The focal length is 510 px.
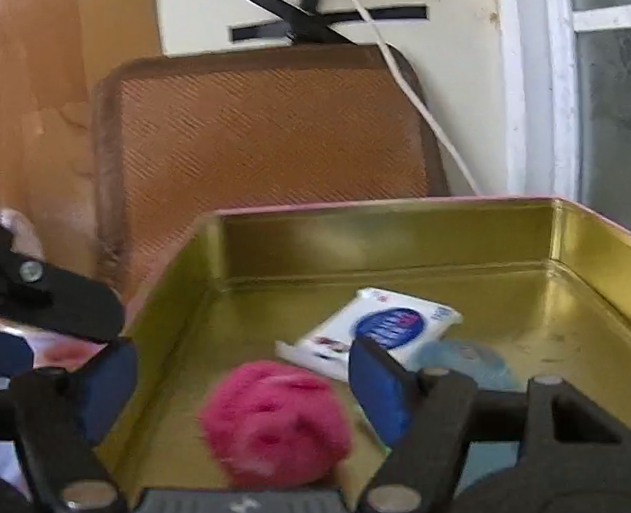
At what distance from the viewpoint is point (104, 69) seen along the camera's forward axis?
48.3 centimetres

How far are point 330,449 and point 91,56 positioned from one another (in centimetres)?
46.8

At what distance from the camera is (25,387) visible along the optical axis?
0.08 metres

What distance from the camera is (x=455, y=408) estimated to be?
0.08 metres

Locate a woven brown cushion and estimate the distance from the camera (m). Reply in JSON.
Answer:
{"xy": [260, 141], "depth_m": 0.500}

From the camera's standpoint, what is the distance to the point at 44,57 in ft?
1.52

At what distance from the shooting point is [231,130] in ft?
1.62

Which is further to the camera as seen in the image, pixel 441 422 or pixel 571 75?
pixel 571 75

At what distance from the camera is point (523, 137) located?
574 mm

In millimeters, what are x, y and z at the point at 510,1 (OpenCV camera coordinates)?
(242, -294, 524)

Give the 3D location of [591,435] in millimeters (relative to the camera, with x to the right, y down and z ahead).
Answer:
(48, 31, 75)

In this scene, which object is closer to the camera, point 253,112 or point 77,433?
point 77,433

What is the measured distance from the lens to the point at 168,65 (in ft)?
1.58

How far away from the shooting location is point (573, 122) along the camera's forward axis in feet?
1.73

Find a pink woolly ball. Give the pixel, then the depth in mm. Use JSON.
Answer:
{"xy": [274, 424], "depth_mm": 187}

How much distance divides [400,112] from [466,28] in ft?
0.50

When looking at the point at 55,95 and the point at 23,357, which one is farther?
the point at 55,95

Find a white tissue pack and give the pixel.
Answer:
[382,326]

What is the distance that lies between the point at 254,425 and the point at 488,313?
0.23 metres

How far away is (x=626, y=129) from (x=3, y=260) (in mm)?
547
